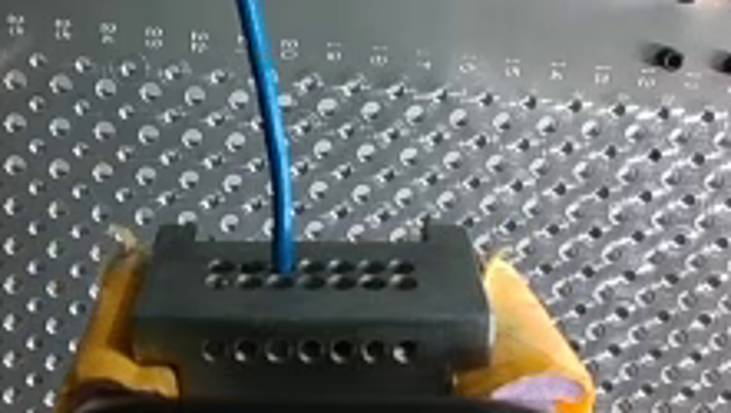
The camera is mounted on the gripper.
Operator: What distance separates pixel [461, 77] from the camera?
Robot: 17.5 in
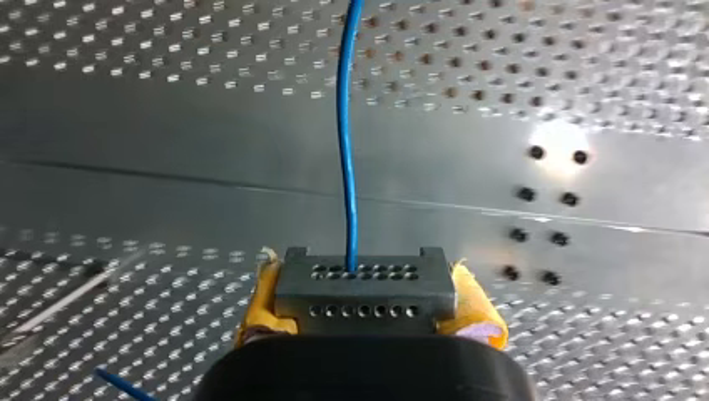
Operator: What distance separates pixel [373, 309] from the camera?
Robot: 4.9 in
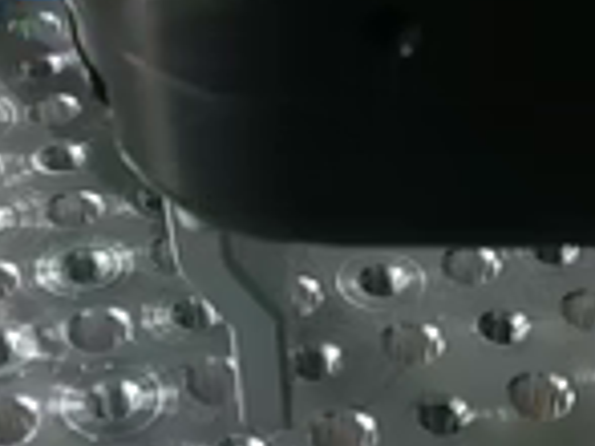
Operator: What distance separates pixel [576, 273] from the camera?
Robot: 7.3 in
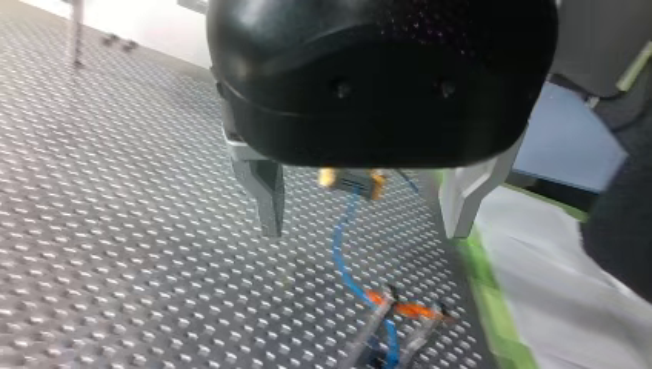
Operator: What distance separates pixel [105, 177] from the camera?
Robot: 18.1 in
